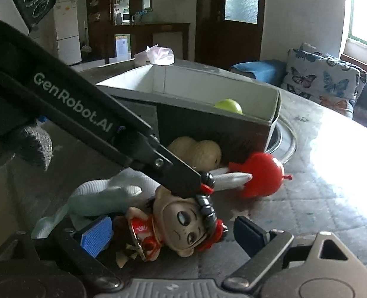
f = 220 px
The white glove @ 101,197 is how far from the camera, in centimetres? 18
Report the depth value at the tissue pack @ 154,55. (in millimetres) 669
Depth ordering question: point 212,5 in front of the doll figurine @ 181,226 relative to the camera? No.
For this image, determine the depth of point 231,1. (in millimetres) 2193
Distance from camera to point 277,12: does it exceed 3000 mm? No.
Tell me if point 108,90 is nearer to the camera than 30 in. Yes.
